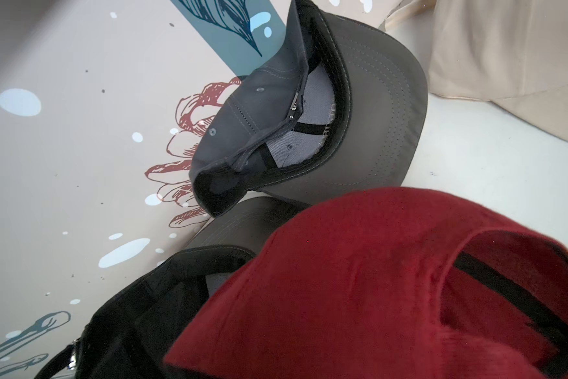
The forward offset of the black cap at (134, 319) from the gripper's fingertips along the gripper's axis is 9 cm.
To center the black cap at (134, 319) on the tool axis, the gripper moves 19 cm left and 13 cm down.
